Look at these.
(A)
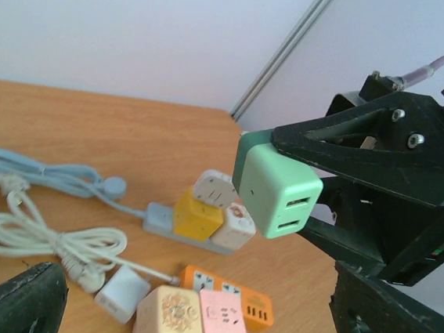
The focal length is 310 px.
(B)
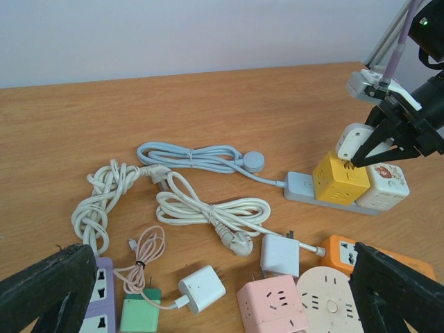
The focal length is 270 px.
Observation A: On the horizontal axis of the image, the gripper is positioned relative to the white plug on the right.
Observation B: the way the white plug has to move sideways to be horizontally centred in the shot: left.
